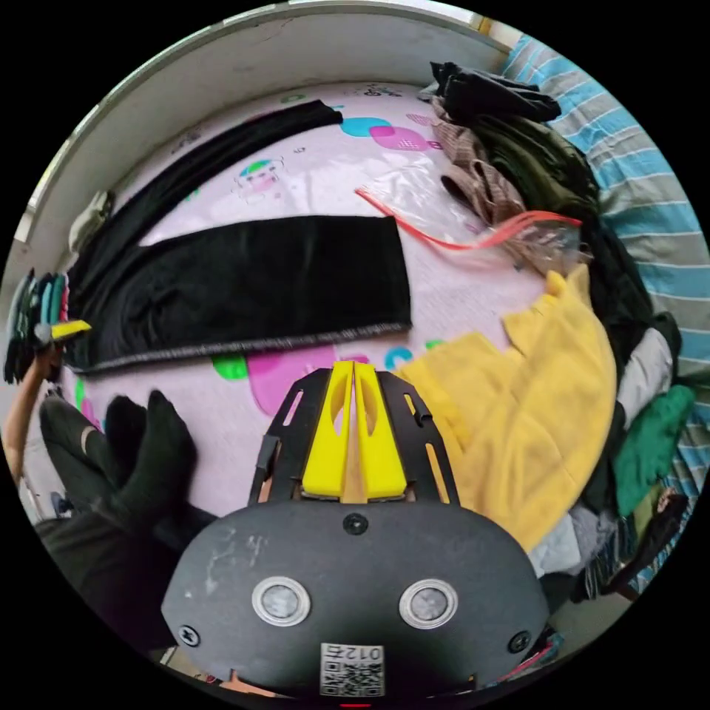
Question: Which would the camera see as farther away: the spot at pixel (x=489, y=407) or the spot at pixel (x=239, y=342)?
Answer: spot at pixel (x=239, y=342)

Question: Work out how far the spot at pixel (x=328, y=207) is from the spot at pixel (x=192, y=305). Give it in inches. Round it. Number only.
Answer: 12

Question: From where this photo was taken, how far away is the spot at pixel (x=278, y=307)? Give it in inches. Round it. Number only.
Answer: 12

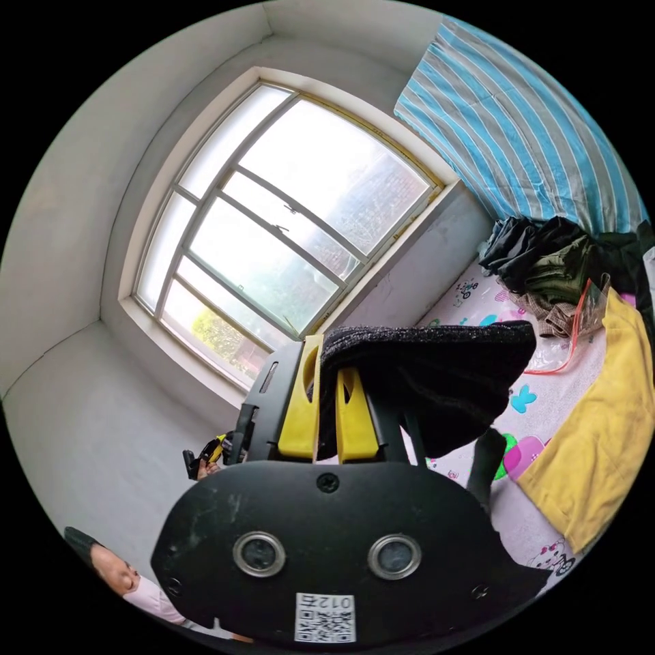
Question: Which would the camera see as farther away: the spot at pixel (x=441, y=320) or the spot at pixel (x=335, y=319)?
Answer: spot at pixel (x=335, y=319)

Question: Work out how far the spot at pixel (x=220, y=372) is from the spot at pixel (x=467, y=237). Give it in inches. Round it. Number only.
Answer: 109

Question: From where this photo was taken, how far away is the spot at pixel (x=220, y=372)? Give it in inches. Round it. Number only.
Answer: 78

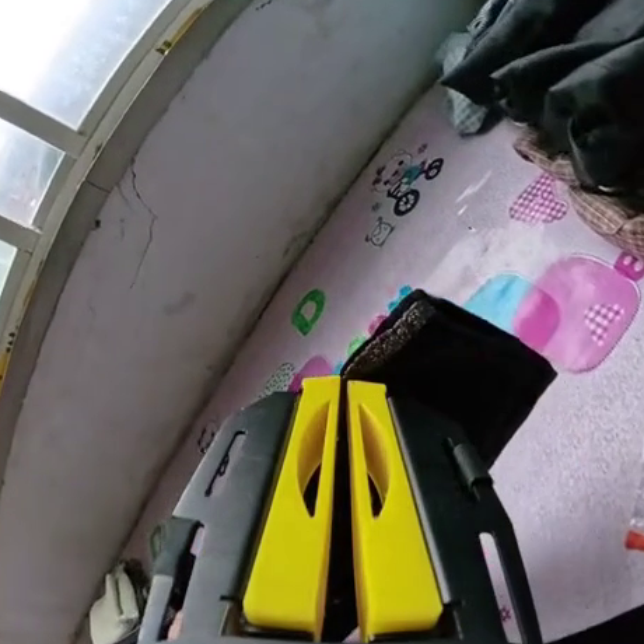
Question: Which would the camera see as farther away: the spot at pixel (x=11, y=461) or the spot at pixel (x=571, y=349)?
Answer: spot at pixel (x=11, y=461)

Question: Work out how far the spot at pixel (x=123, y=452) is from the spot at pixel (x=46, y=433). Give it in inches. Round it. Number only.
Answer: 9

Question: From where this photo was taken, how far away is the spot at pixel (x=182, y=353)? Give it in inches. Round it. Number only.
Answer: 39

